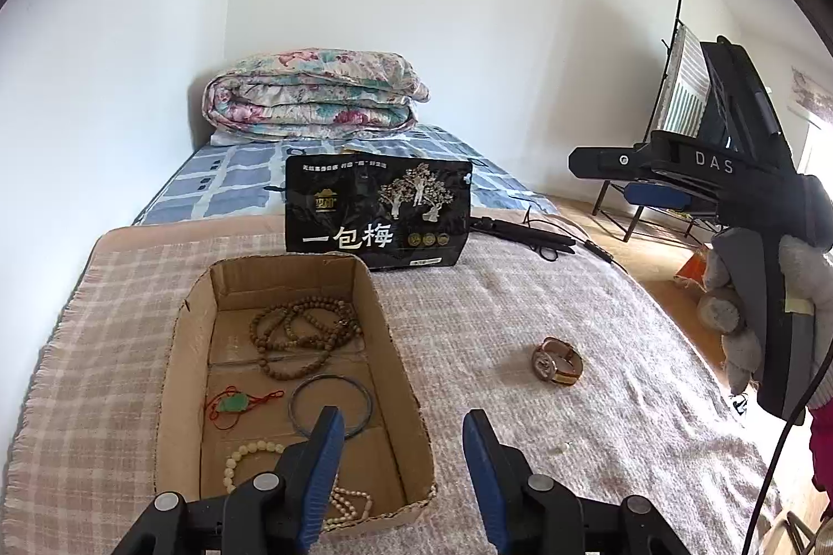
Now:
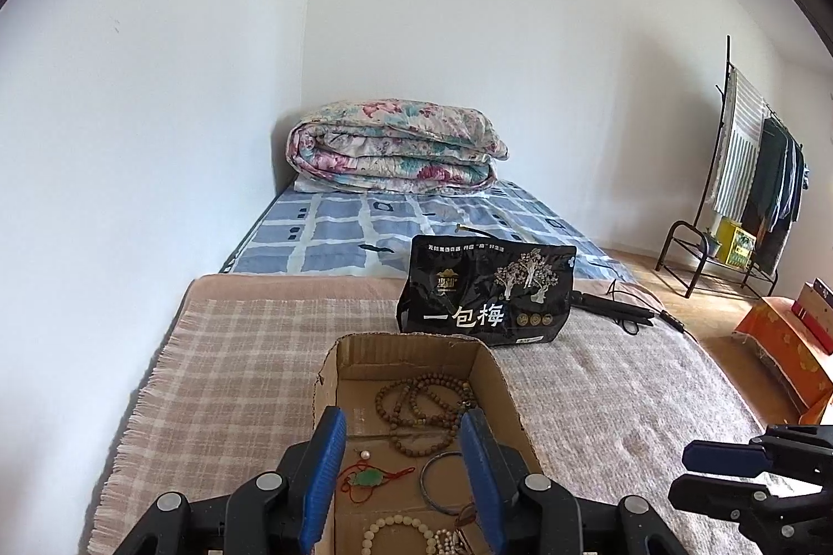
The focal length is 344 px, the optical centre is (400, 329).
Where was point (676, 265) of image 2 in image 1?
[614, 211]
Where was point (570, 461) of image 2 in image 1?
[465, 385]
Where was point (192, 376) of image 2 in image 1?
[91, 325]
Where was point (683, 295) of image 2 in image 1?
[621, 238]
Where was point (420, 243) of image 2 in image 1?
[294, 164]
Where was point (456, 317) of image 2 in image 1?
[338, 238]
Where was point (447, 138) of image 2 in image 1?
[364, 82]
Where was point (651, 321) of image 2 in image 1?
[573, 249]
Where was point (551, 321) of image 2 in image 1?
[449, 241]
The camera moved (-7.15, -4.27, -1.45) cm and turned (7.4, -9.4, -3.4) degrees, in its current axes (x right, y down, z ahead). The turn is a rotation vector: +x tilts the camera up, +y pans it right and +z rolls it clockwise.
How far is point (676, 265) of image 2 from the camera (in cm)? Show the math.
In image 1: (614, 211)
Lens distortion: too large to triangulate
Depth by eye ~ 180.7 cm
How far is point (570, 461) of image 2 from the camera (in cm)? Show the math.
In image 1: (465, 385)
Lens distortion: too large to triangulate
Depth by eye ~ 31.6 cm
